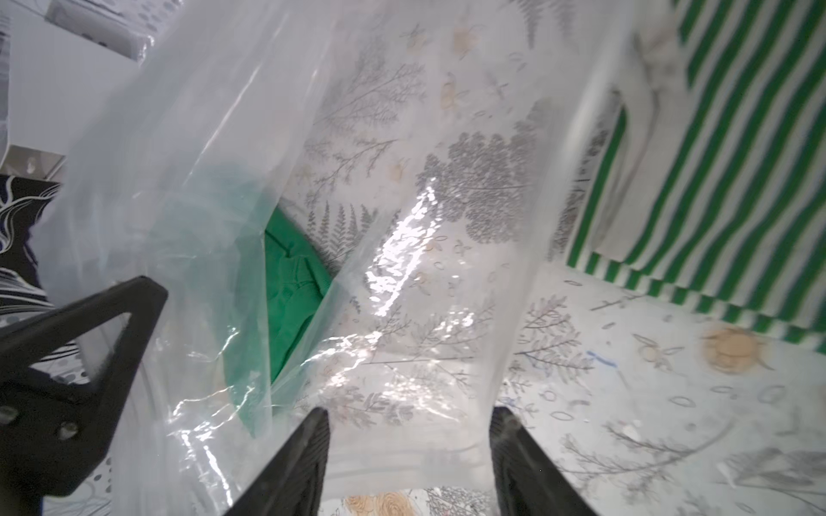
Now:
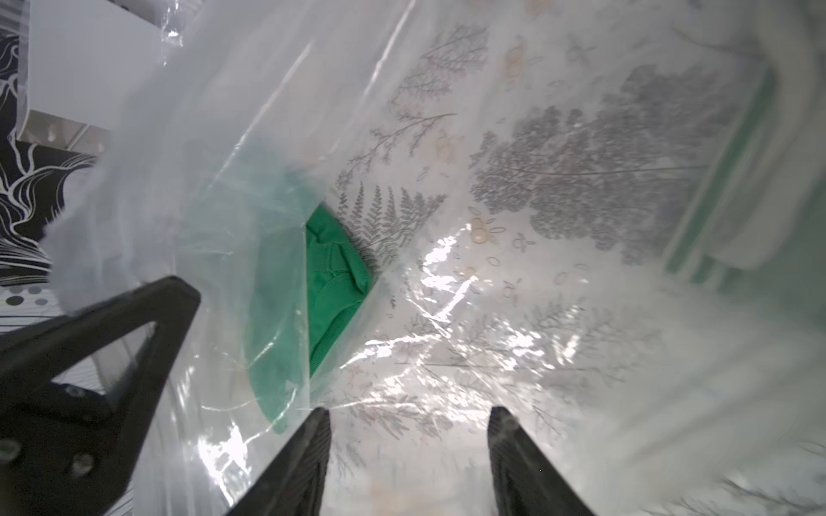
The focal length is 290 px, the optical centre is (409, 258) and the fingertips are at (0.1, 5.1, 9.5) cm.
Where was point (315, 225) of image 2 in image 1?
[285, 241]
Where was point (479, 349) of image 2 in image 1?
[431, 344]
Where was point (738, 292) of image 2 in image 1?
[618, 279]
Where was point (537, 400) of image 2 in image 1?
[480, 384]
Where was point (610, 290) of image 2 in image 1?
[530, 285]
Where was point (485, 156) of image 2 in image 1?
[428, 175]
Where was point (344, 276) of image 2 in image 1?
[309, 286]
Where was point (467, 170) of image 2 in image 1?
[414, 187]
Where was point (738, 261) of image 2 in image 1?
[613, 255]
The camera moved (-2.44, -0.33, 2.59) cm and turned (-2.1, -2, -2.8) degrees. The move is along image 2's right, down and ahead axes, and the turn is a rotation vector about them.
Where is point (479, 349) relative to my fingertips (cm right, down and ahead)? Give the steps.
Same point in image 1: (431, 344)
Lens distortion: small
Corrected for the turn = (431, 344) rotated by (2.1, 2, 2.8) degrees = (437, 334)
Shift in x = 437 − 479 = -42 px
Pixels from centre = 437 − 409 = 28 px
Depth = (focal length × move right − pixels from centre × move ahead) ÷ shift = (290 × (-2.44) − 28 × 2.59) ÷ (-42) = (-707.6 − 72.52) ÷ (-42) = -780.12 ÷ (-42) = 18.6 cm
Right of the camera ≈ 4.6 cm
Down from the camera ≈ 5.5 cm
From the fingertips = (right, down, depth) − fingertips = (4.6, 5.5, 18.6) − (0.1, 5.1, 9.5) = (4.5, 0.4, 9.1) cm
If I closed now, would that point be between the fingertips? no
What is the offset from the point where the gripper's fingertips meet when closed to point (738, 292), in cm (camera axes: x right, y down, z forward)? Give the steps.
Same point in image 1: (618, 279)
Lens distortion: small
Corrected for the turn = (618, 279) rotated by (2.1, 2, 2.8) degrees = (632, 279)
Shift in x = 632 − 738 = -106 px
Pixels from centre = 632 − 409 = 223 px
Depth = (focal length × move right − pixels from centre × move ahead) ÷ shift = (290 × (-2.44) − 223 × 2.59) ÷ (-106) = (-707.6 − 577.57) ÷ (-106) = -1285.17 ÷ (-106) = 12.1 cm
Right of the camera = (x − centre x) × depth ÷ focal length = (738 − 409) × 12.1 ÷ 290 = 13.7 cm
Down from the camera = (y − centre y) × depth ÷ focal length = (292 − 258) × 12.1 ÷ 290 = 1.4 cm
From the fingertips = (right, down, depth) − fingertips = (13.7, 1.4, 12.1) − (0.1, 5.1, 9.5) = (13.6, -3.7, 2.6) cm
If I closed now, would that point be between the fingertips? no
